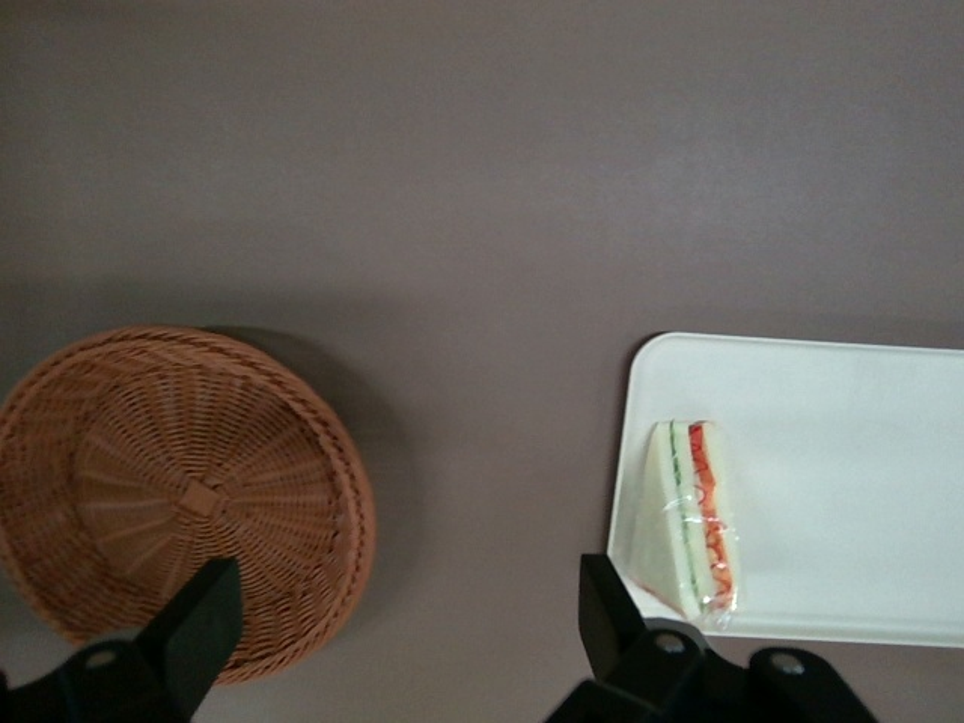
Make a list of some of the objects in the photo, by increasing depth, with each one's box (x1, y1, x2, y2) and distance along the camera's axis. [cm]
- wrapped sandwich: [631, 420, 740, 625]; 42.3 cm
- brown wicker basket: [0, 327, 375, 682]; 46.2 cm
- white tray: [609, 333, 964, 646]; 48.3 cm

